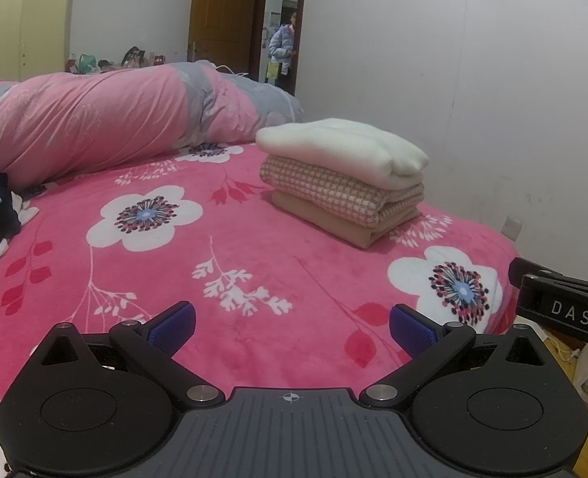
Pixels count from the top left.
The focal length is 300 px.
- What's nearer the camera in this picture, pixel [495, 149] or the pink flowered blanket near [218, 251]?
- The pink flowered blanket near [218, 251].
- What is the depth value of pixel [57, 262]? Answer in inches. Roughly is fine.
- 16 inches.
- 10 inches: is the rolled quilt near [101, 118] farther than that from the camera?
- Yes.
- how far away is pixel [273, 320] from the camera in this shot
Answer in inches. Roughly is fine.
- 14 inches.
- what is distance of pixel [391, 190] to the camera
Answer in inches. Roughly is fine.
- 19 inches.
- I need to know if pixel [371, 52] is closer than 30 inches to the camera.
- No.
